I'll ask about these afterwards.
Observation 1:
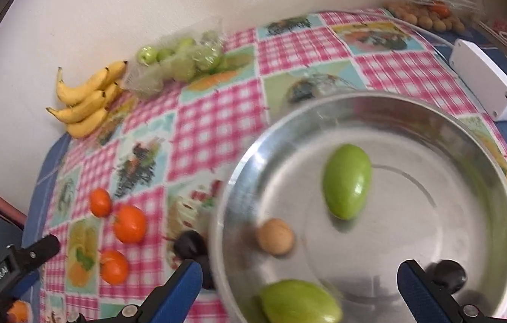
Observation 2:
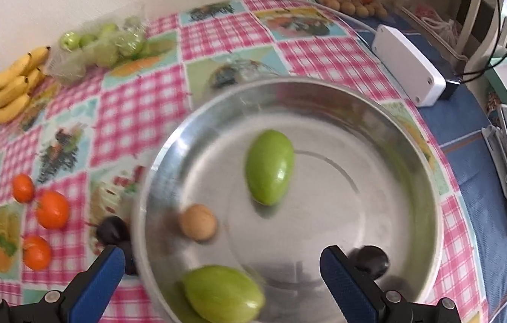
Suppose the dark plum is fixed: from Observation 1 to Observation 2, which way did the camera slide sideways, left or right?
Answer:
right
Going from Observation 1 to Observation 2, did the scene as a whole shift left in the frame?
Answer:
yes
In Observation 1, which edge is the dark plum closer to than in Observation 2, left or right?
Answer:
right
